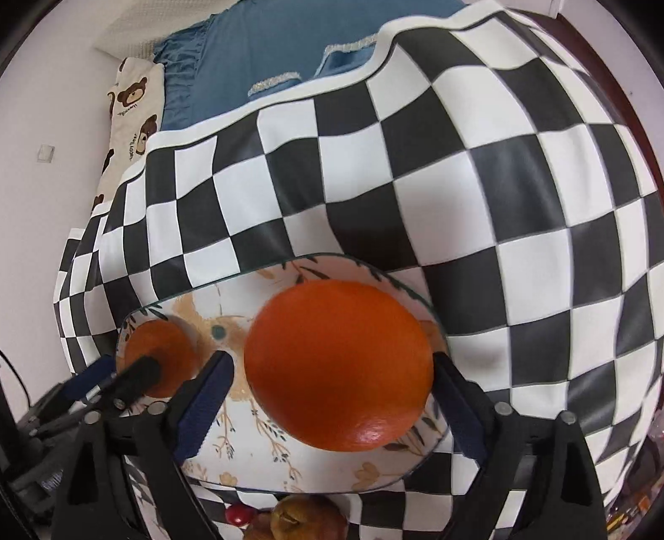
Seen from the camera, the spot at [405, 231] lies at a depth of 11.5 cm.
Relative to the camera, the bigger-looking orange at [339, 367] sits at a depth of 8.7 cm.
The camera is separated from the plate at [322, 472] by 14.2 cm.
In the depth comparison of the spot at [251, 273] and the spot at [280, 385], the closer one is the spot at [280, 385].
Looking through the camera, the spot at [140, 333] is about 14.0 cm away.
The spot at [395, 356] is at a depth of 9.0 cm.
